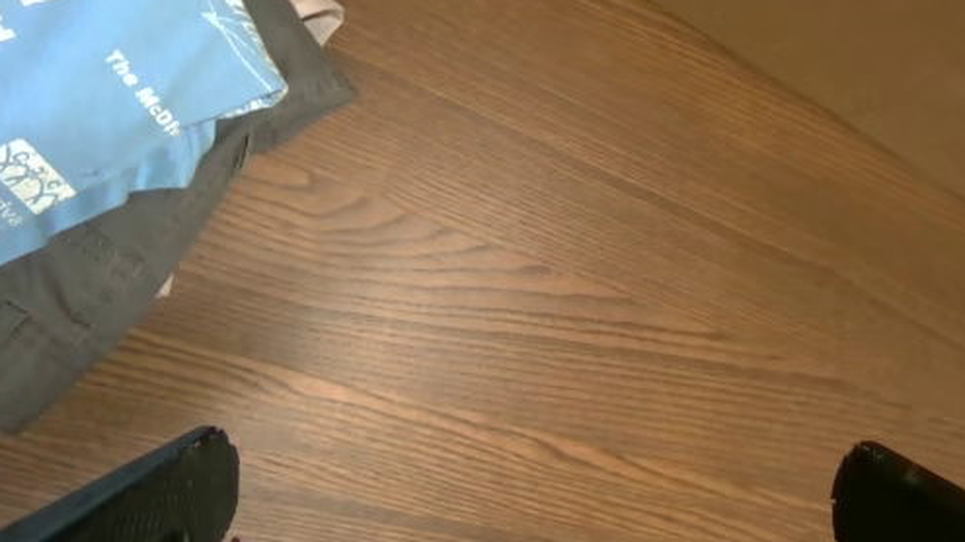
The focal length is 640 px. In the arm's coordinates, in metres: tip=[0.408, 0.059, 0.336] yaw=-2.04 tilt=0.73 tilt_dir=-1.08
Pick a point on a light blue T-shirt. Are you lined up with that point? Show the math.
Light blue T-shirt: at (90, 51)
Spot straight below the gripper: (286, 350)
Gap right in the picture ≈ -0.102 m
Gap up in the picture ≈ 0.141 m
Picture right, in the arm's axes = (cos(yaw), sin(yaw)) = (cos(-2.04), sin(-2.04)) = (-0.452, -0.892)
Picture up, in the arm's axes = (-sin(yaw), cos(yaw)) = (0.892, -0.452)
Move = gap right × picture right + gap up × picture up = -0.102 × (-0.452, -0.892) + 0.141 × (0.892, -0.452) = (0.172, 0.027) m
Target = tip + move = (0.408, 0.059) + (0.172, 0.027) = (0.580, 0.086) m
Distance to move = √(0.172² + 0.027²) = 0.174 m
Lined up (within 0.02 m)? 0.174 ≥ 0.02, so no
